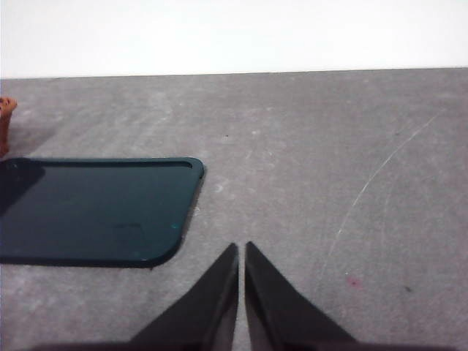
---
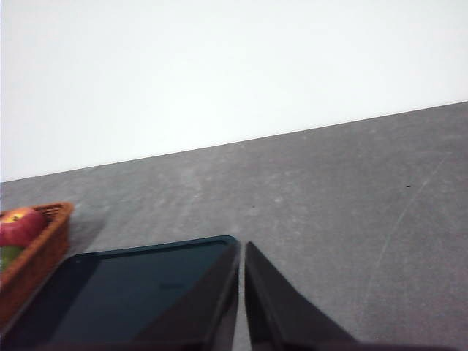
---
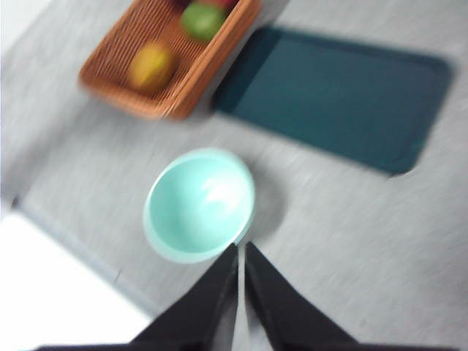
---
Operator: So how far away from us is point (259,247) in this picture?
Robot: Estimated at 36.0 centimetres.
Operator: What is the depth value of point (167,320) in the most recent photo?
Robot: Point (167,320) in the most recent photo sits about 7.4 centimetres away.
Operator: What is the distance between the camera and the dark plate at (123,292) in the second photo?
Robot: 40.6 centimetres.
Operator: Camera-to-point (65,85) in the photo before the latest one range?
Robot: Estimated at 75.2 centimetres.
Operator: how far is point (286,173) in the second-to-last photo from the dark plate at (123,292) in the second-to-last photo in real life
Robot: Estimated: 32.2 centimetres.
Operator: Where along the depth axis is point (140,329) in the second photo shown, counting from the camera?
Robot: I'd say 35.0 centimetres.
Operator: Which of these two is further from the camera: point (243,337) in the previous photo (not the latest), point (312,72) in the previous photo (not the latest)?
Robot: Point (312,72) in the previous photo (not the latest) lies farther out.
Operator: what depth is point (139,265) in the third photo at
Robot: It's about 39.4 centimetres away.
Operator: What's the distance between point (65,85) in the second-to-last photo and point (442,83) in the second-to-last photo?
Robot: They're about 80.5 centimetres apart.
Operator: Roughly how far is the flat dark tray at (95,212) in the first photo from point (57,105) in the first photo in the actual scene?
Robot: Around 36.9 centimetres.
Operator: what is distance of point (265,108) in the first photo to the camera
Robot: Point (265,108) in the first photo sits about 53.3 centimetres away.
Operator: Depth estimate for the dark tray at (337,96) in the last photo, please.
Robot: Maybe 40.4 centimetres.
